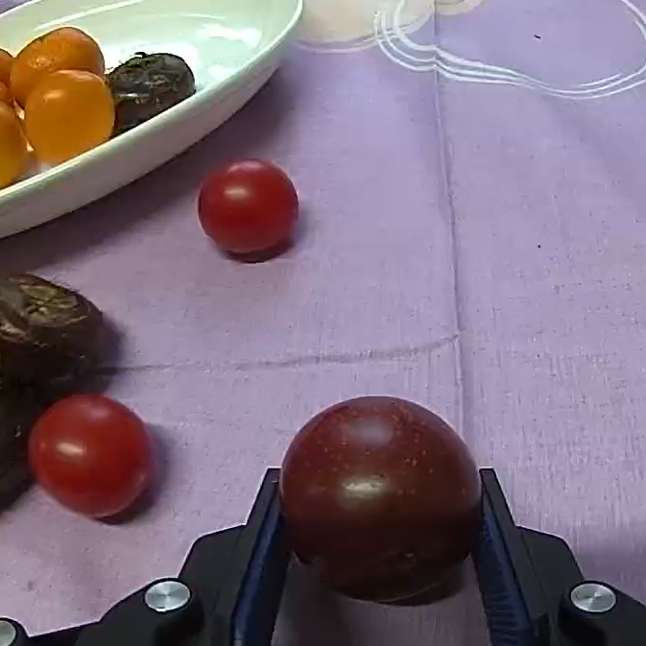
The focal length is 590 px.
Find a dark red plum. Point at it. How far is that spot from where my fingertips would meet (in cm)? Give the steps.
Where the fingertips would meet: at (387, 499), depth ≈ 12.9 cm
Dark red plum: at (380, 493), depth ≈ 9.5 cm
Ahead = object depth − fingertip depth = 9.5 − 12.9 = -3.4 cm
Right of the fingertips ≈ -0.1 cm
Down from the fingertips ≈ -1.1 cm
Total distance = √(ahead² + right² + down²) = √((-3.4)² + (-0.1)² + (-1.1)²) = 3.6 cm
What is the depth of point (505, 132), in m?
0.205
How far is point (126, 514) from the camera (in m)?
0.127
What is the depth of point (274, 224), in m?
0.170
